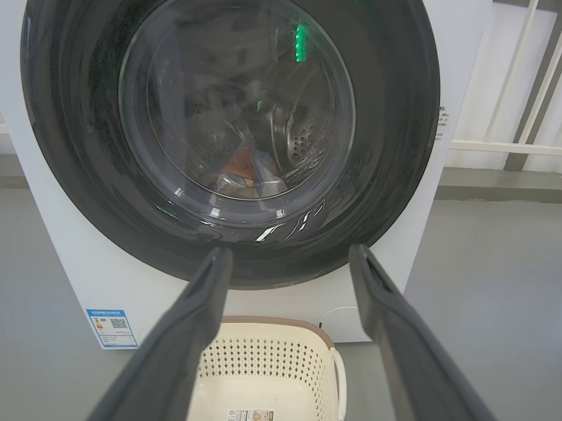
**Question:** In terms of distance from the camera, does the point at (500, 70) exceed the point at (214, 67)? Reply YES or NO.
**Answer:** YES.

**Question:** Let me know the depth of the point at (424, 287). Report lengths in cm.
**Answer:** 72 cm.

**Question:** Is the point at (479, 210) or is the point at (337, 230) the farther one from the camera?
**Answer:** The point at (479, 210).

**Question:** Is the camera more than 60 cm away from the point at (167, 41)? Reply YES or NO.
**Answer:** NO.

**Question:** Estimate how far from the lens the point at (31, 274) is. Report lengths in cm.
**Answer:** 74 cm.

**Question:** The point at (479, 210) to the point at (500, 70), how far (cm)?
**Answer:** 56 cm.

